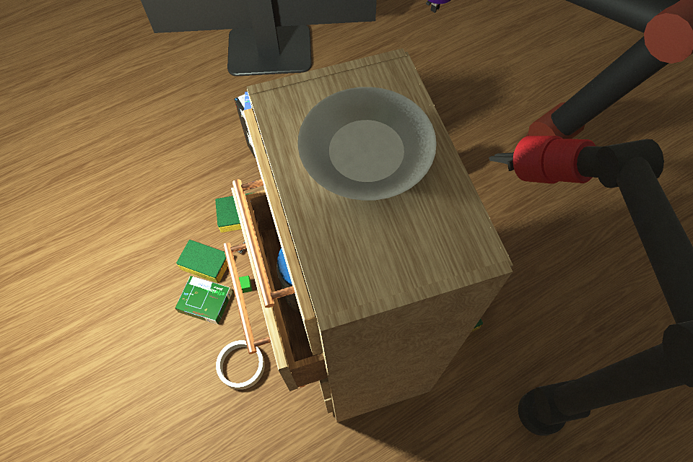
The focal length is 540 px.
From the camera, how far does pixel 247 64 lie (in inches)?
56.06

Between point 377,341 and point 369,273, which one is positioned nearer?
point 369,273

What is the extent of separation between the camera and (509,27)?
1490mm

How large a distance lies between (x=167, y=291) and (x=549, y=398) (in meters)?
0.773

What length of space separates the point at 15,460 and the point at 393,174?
3.057ft

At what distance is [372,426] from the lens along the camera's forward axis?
3.372 ft

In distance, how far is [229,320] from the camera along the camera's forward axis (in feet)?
3.683

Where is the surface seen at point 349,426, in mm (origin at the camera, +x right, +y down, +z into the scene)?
(6, 369, 1028)

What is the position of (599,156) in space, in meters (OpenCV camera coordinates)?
(0.382, -0.113, 0.822)

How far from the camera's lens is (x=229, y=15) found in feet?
4.402

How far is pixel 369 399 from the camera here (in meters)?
0.914

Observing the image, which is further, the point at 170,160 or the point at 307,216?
the point at 170,160

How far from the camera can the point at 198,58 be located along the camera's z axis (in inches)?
57.04

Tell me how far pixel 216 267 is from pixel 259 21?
62.2 centimetres

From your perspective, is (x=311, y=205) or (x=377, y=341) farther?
(x=377, y=341)

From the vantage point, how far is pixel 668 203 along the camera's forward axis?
27.44 inches

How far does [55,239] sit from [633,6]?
1218mm

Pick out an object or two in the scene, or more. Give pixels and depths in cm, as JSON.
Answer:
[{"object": "sponge", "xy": [203, 261], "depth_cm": 114.4}]
